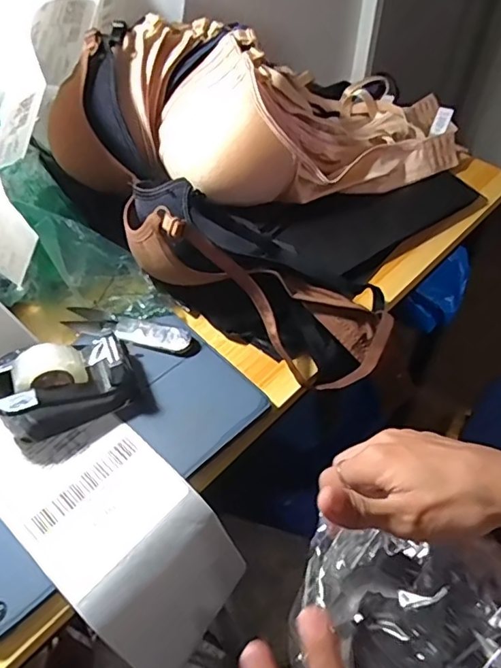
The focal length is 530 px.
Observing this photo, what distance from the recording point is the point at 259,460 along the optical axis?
612 millimetres

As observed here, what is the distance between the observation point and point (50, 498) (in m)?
0.367

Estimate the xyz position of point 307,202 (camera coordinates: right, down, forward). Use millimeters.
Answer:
(58, -134, 539)

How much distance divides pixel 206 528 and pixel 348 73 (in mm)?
827

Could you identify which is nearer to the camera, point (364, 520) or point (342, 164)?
point (364, 520)

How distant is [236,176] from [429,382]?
0.768 m

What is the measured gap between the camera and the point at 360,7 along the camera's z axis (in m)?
0.841

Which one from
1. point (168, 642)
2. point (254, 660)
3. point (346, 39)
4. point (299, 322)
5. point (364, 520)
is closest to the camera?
point (254, 660)

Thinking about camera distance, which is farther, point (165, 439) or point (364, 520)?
point (165, 439)

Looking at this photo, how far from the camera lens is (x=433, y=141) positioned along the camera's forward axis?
0.573 meters

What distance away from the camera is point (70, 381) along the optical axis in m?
0.388

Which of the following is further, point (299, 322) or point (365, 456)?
point (299, 322)

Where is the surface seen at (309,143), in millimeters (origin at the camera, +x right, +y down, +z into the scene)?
(58, -187, 520)

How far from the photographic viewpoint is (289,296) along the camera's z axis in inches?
18.05

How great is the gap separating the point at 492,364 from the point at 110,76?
107.1 centimetres

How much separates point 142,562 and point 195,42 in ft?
1.568

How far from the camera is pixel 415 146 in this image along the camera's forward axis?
0.565m

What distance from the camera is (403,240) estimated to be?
524mm

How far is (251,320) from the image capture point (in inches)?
18.12

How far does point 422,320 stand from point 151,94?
40.6 centimetres

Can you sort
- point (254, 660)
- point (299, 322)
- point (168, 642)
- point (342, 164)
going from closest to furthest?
point (254, 660) → point (168, 642) → point (299, 322) → point (342, 164)

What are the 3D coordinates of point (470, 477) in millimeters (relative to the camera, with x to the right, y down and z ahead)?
(120, 78, 288)

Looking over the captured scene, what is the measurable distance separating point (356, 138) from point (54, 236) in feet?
1.083
